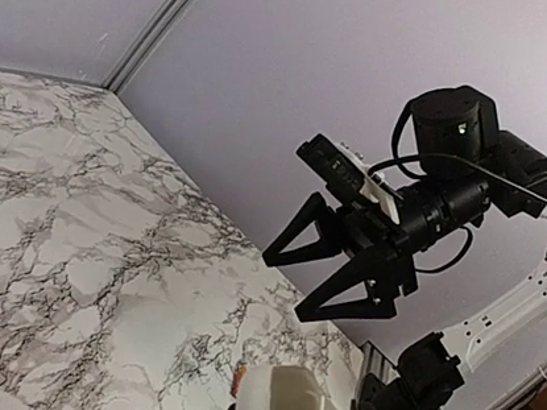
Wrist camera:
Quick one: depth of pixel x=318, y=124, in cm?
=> about 77.7cm
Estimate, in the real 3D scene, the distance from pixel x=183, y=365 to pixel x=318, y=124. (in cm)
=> about 49.7cm
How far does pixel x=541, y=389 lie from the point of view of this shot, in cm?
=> about 68.3cm
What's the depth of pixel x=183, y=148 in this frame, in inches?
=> about 33.8in
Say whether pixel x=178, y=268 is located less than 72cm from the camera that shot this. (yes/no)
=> yes
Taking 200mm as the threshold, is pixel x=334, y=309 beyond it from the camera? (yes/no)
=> yes
